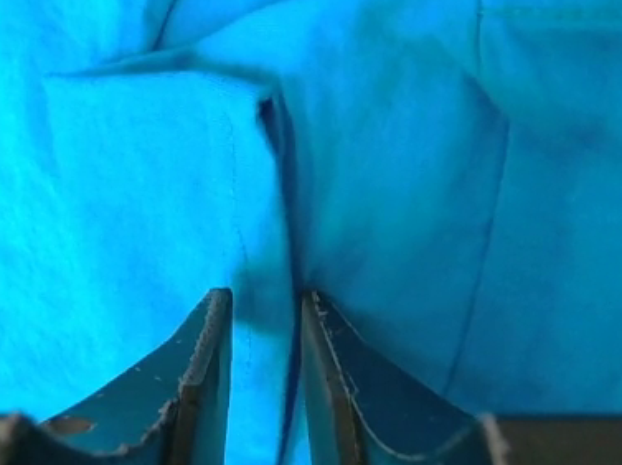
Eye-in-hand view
From the blue cloth at (563, 144), how far is pixel (340, 159)? Somewhere around 43 mm.
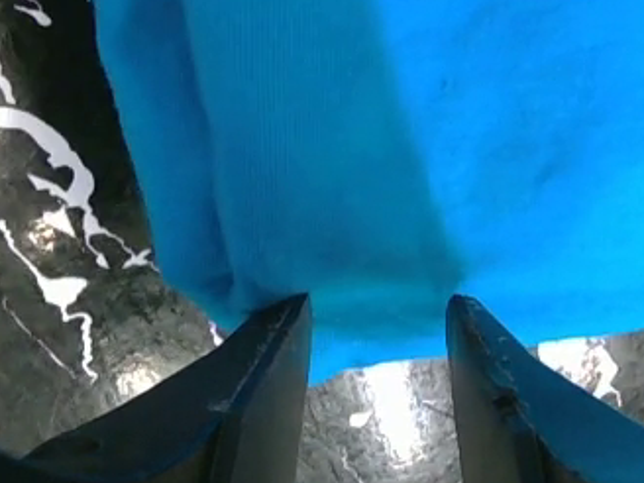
From the blue hem at (344, 275), how far is pixel (144, 0)? Somewhere around 54 mm.
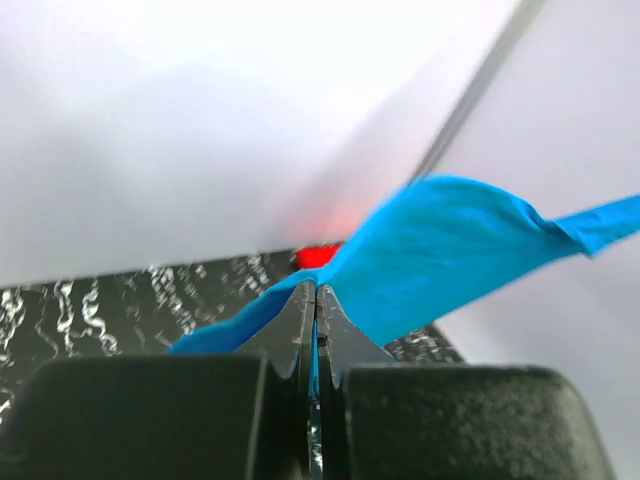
From pixel (148, 263), how far is pixel (611, 51)? Somewhere around 959 mm.
